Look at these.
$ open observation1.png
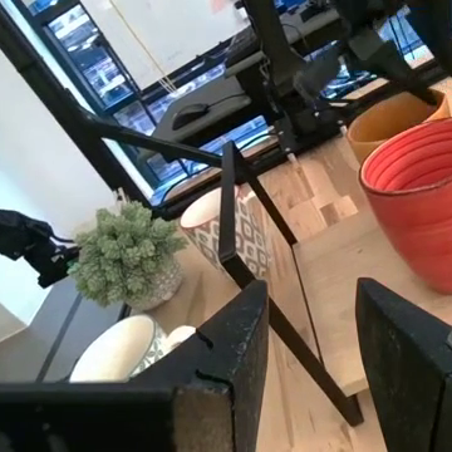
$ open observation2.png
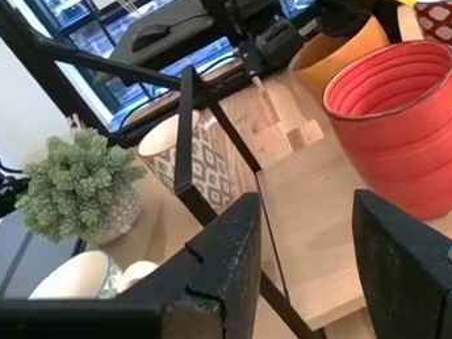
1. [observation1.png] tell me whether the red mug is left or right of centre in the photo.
right
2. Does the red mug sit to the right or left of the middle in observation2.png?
right
